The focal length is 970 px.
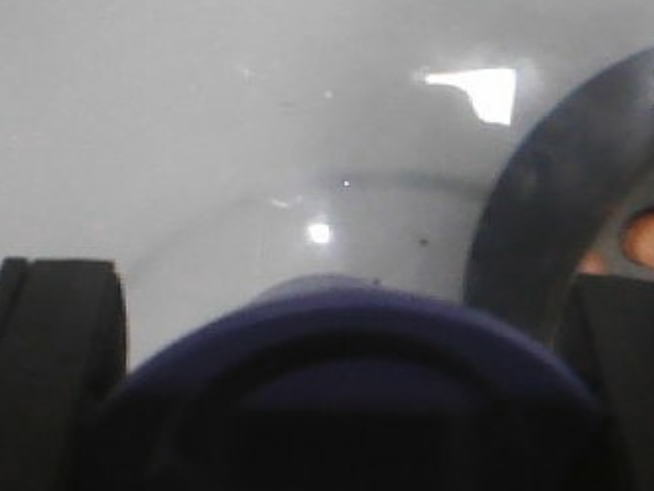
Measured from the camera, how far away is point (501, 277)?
11.29 inches

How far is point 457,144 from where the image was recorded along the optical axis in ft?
0.920

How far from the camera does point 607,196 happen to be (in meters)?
0.282

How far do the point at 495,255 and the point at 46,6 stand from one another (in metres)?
0.145

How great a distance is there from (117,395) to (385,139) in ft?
0.626

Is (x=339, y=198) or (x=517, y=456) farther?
(x=339, y=198)

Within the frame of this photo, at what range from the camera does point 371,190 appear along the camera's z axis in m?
0.281

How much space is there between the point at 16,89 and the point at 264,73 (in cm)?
6.8

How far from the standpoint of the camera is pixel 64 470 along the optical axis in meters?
0.086

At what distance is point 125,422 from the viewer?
0.097 m

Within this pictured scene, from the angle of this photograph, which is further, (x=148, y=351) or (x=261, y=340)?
(x=148, y=351)

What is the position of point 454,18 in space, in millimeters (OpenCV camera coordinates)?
(36, -64, 271)

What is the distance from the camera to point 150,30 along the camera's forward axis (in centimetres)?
26.3

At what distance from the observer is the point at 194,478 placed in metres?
0.099

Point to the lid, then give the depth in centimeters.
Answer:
(196, 44), 26.6 centimeters

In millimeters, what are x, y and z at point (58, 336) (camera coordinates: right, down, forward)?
(-27, 9, 99)

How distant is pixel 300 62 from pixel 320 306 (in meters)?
0.186

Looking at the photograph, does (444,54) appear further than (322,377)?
Yes
